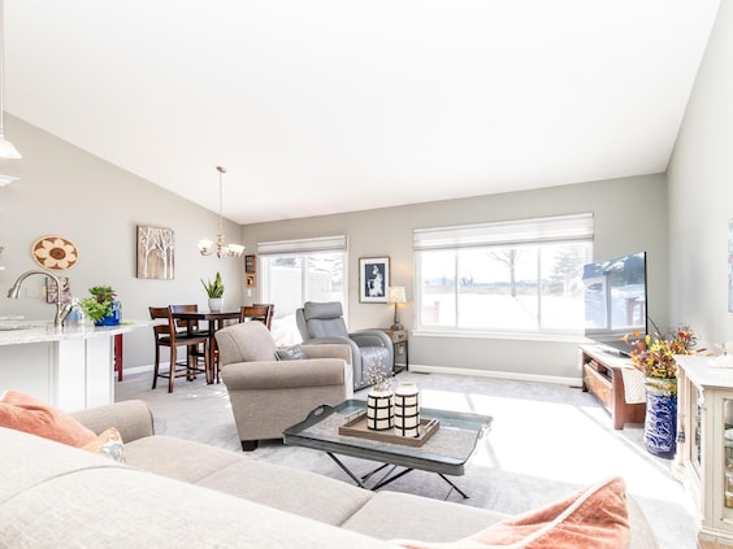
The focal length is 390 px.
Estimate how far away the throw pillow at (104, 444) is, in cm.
109.8
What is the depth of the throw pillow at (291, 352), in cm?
305.3
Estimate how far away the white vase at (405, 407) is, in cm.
190.7
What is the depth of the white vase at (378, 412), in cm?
194.1
